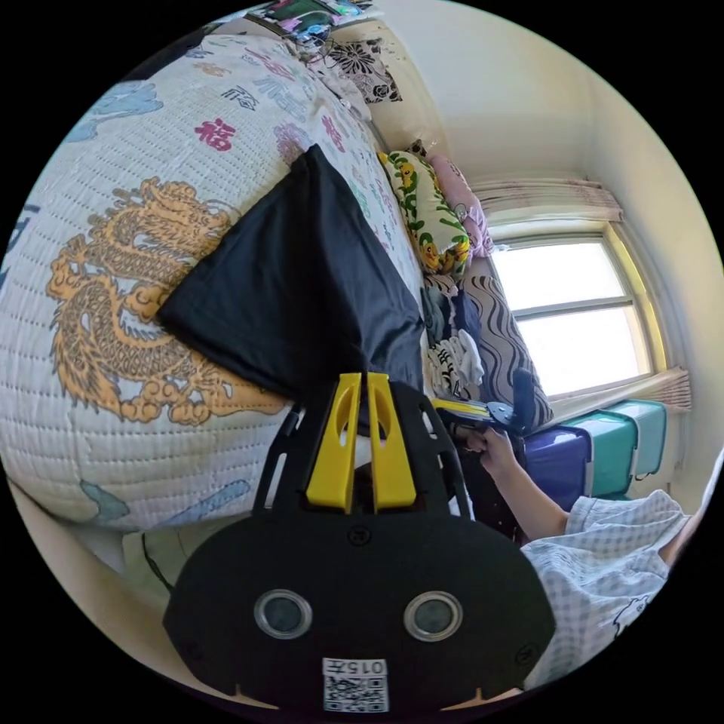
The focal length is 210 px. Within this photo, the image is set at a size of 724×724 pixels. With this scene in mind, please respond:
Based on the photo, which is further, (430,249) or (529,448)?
(430,249)

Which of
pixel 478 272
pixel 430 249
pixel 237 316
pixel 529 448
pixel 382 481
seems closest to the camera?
pixel 382 481

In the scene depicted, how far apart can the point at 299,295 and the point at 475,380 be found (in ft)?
2.52

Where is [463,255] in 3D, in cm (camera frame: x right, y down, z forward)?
(58.7, -67.6, 107.0)

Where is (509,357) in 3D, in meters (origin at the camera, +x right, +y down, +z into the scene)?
(0.764, -0.062, 0.966)

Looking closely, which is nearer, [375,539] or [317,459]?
[375,539]

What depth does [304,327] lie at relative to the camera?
0.17m

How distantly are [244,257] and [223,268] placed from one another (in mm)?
22

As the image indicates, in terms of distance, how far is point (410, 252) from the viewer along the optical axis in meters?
0.91

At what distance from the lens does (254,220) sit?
0.419ft

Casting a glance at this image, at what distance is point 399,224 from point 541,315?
129.6 cm

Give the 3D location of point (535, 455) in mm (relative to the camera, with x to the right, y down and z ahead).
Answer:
(692, 348, 652)

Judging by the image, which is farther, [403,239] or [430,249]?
[430,249]

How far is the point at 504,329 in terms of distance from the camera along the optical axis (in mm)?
1004

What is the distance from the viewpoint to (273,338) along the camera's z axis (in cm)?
13.8

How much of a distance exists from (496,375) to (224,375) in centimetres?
115.8

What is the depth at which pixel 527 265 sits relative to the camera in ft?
4.26

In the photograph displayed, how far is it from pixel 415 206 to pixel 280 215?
118.5cm

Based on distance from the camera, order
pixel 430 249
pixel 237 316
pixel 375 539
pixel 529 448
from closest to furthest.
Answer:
pixel 375 539 → pixel 237 316 → pixel 529 448 → pixel 430 249

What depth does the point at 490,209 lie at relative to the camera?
1216 mm

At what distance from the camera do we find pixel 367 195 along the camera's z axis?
1.352ft

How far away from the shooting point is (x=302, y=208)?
0.582 feet

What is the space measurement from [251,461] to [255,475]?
0.037 feet
